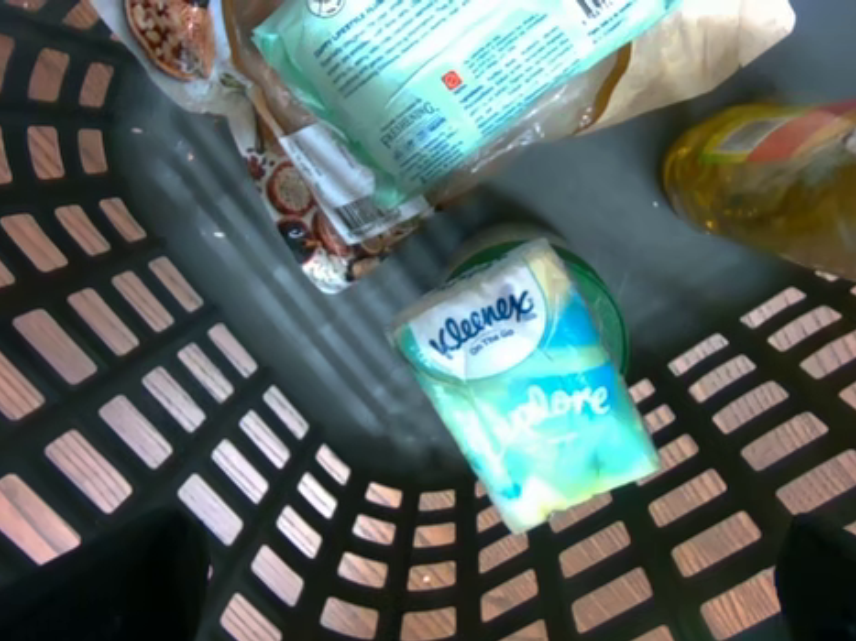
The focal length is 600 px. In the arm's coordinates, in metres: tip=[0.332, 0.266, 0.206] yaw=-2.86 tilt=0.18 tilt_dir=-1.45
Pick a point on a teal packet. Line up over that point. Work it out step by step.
Teal packet: pixel (418, 74)
Where the gripper would land: (469, 382)
Offset right in the picture ≈ -0.016 m
Offset up in the picture ≈ 0.086 m
Picture right, in the arm's axes = (cos(yaw), sin(yaw)) = (cos(-2.86), sin(-2.86)) = (-0.961, -0.278)
Picture up, in the arm's axes = (-sin(yaw), cos(yaw)) = (0.278, -0.961)
Move = offset right * picture right + offset up * picture up = -0.016 * (-0.961, -0.278) + 0.086 * (0.278, -0.961) = (0.039, -0.078) m
New position = tip + move = (0.332, 0.266) + (0.039, -0.078) = (0.371, 0.188) m
Distance to move = sqrt(0.039^2 + (-0.078)^2) = 0.087 m
Already lined up (within 0.02 m)? 0.087 >= 0.02, so no
